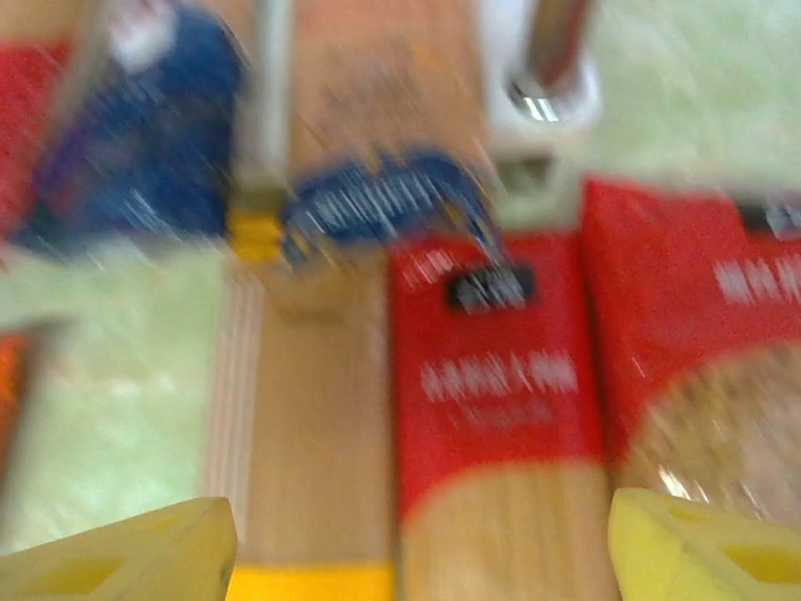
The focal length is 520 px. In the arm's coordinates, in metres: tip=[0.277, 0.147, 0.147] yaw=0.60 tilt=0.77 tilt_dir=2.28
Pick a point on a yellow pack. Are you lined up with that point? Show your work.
Yellow pack: pixel (316, 448)
Spot straight below the gripper: (453, 505)
Gap right in the image ≈ -0.055 m
Gap up in the image ≈ 0.023 m
Image right, in the arm's axes = (cos(yaw), sin(yaw)) = (cos(0.60), sin(0.60)) = (0.825, 0.565)
Image up, in the arm's axes = (-sin(yaw), cos(yaw)) = (-0.565, 0.825)
Move = gap right × image right + gap up × image up = -0.055 × (0.825, 0.565) + 0.023 × (-0.565, 0.825) = (-0.058, -0.012) m
Target = tip + move = (0.277, 0.147) + (-0.058, -0.012) = (0.219, 0.135) m
Distance to move = √((-0.058)² + (-0.012)²) = 0.059 m
Lined up (within 0.02 m)? 0.059 ≥ 0.02, so no
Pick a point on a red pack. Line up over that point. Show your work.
Red pack: pixel (501, 396)
Spot straight below the gripper: (453, 505)
Gap right in the image ≈ 0.020 m
Gap up in the image ≈ 0.040 m
Image right, in the arm's axes = (cos(yaw), sin(yaw)) = (cos(0.60), sin(0.60)) = (0.825, 0.565)
Image up, in the arm's axes = (-sin(yaw), cos(yaw)) = (-0.565, 0.825)
Move = gap right × image right + gap up × image up = 0.020 × (0.825, 0.565) + 0.040 × (-0.565, 0.825) = (-0.006, 0.044) m
Target = tip + move = (0.277, 0.147) + (-0.006, 0.044) = (0.271, 0.191) m
Distance to move = √((-0.006)² + 0.044²) = 0.044 m
Lined up before moving (within 0.02 m)? 0.044 ≥ 0.02, so no
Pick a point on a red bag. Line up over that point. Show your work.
Red bag: pixel (712, 330)
Spot straight below the gripper: (453, 505)
Gap right in the image ≈ 0.100 m
Gap up in the image ≈ 0.060 m
Image right, in the arm's axes = (cos(yaw), sin(yaw)) = (cos(0.60), sin(0.60)) = (0.825, 0.565)
Image up, in the arm's axes = (-sin(yaw), cos(yaw)) = (-0.565, 0.825)
Move = gap right × image right + gap up × image up = 0.100 × (0.825, 0.565) + 0.060 × (-0.565, 0.825) = (0.049, 0.106) m
Target = tip + move = (0.277, 0.147) + (0.049, 0.106) = (0.326, 0.253) m
Distance to move = √(0.049² + 0.106²) = 0.117 m
Lined up before moving (within 0.02 m)? 0.117 ≥ 0.02, so no
